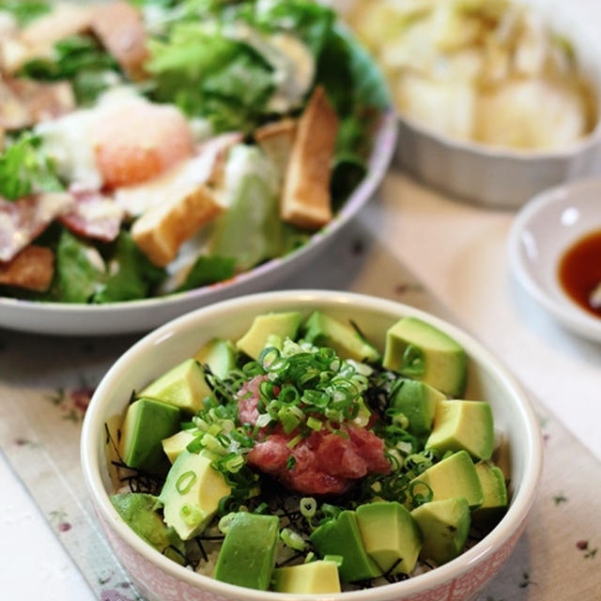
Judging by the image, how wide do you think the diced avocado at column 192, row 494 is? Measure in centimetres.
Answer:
1.7 cm
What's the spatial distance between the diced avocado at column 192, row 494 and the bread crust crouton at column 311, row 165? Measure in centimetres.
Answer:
18.5 cm
